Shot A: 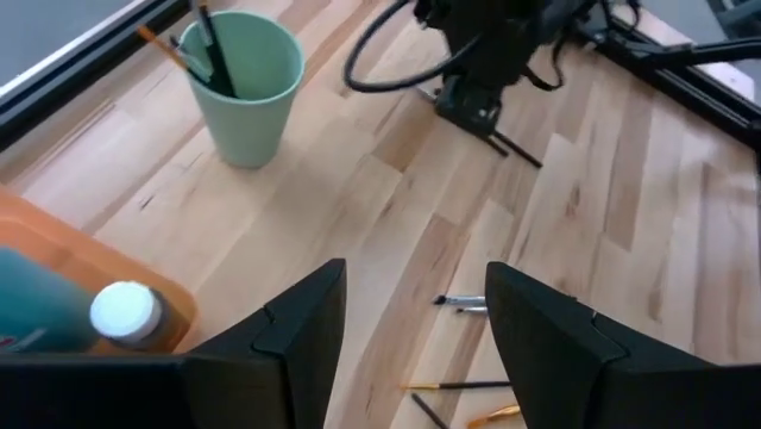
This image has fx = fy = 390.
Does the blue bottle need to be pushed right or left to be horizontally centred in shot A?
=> Right.
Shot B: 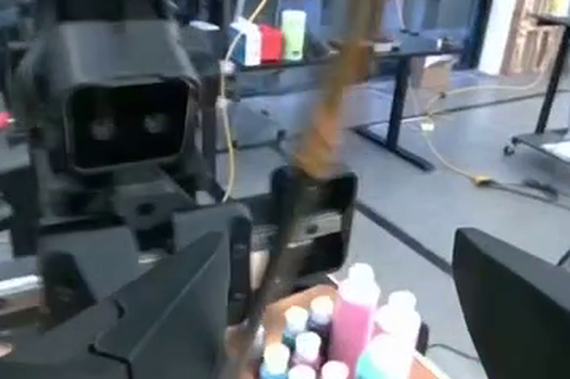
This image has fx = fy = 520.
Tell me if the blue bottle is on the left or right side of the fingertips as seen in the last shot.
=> Right.
